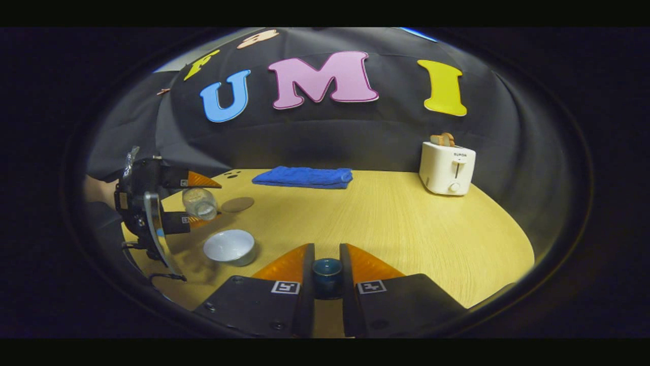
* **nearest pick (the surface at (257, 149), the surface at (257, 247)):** the surface at (257, 247)
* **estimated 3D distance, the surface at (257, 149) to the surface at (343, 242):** 0.621 m
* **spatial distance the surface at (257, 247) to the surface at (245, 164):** 0.630 m
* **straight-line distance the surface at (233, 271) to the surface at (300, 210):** 0.233 m
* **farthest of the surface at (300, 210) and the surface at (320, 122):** the surface at (320, 122)
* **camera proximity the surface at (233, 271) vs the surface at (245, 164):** the surface at (233, 271)
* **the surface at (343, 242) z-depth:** 0.278 m
